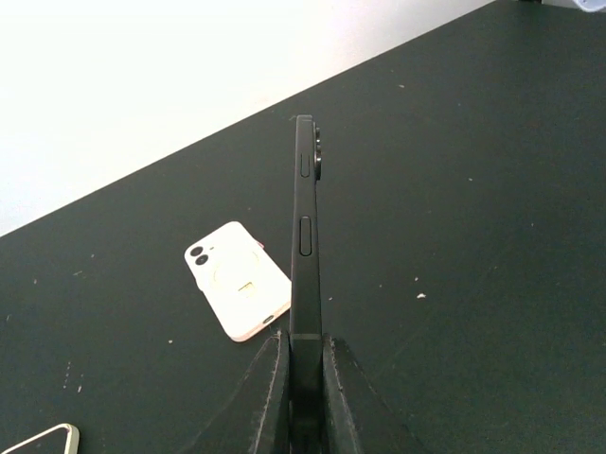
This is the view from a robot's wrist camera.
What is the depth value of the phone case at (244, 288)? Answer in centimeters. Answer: around 36.9 centimeters
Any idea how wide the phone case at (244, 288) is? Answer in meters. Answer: around 0.076 meters
